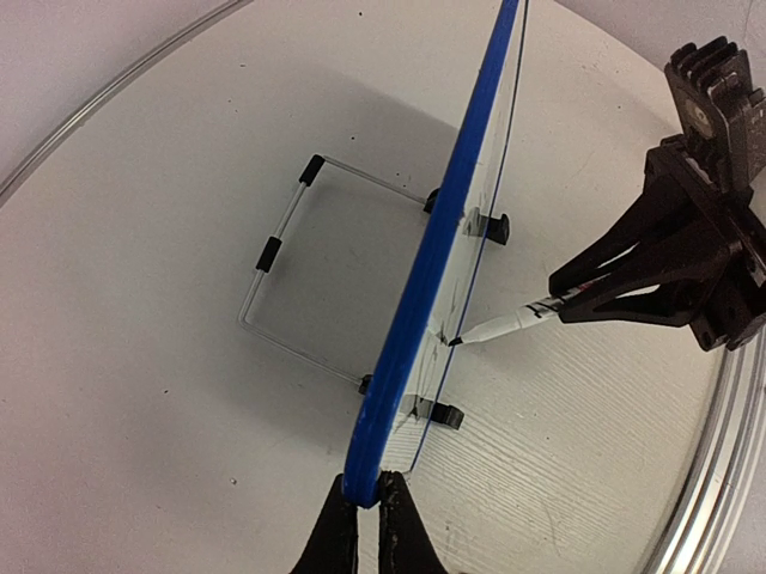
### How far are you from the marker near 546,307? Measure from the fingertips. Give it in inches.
4.9 in

